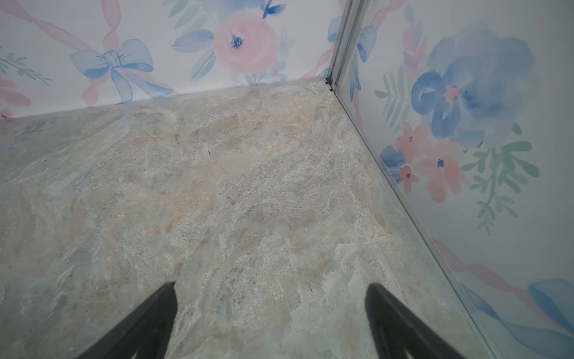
depth of point (122, 65)
Answer in a sentence.
Answer:
It's 422 millimeters away.
Find the depth of point (450, 34). Tell me briefly.
Answer:
Looks like 285 millimeters.
what depth is point (396, 313) at
Tell me briefly.
Answer:
Depth: 71 millimeters.
Depth-wise, how much farther is point (373, 18) than point (302, 283)? Answer in a sentence.
Answer:
My estimate is 127 millimeters.
For the log: distance between point (396, 313) and point (302, 283)? Tell me briefly.
Answer:
~233 millimeters
What is the Euclidean distance between point (430, 15) and point (208, 48)? Tell me briefly.
Answer:
Looks like 404 millimeters.
What's the depth of point (430, 15) in this frame? Tell me briefly.
Answer:
Somewhere near 306 millimeters.
What distance is point (208, 48) from the camera at? Tell me briefly.
Answer:
Close to 440 millimeters.
